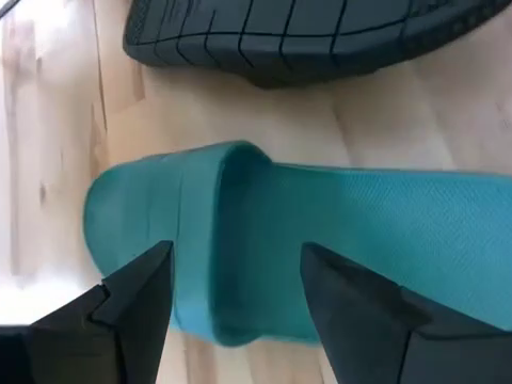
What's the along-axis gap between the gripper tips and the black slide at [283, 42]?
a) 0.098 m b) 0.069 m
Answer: a
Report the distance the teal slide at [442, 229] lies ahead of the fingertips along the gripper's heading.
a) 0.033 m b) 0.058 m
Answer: b
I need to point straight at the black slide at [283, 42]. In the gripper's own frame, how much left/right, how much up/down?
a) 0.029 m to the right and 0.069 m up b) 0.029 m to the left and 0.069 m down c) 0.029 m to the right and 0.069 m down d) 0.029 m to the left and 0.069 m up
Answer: a
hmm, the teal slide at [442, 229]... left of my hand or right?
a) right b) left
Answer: a
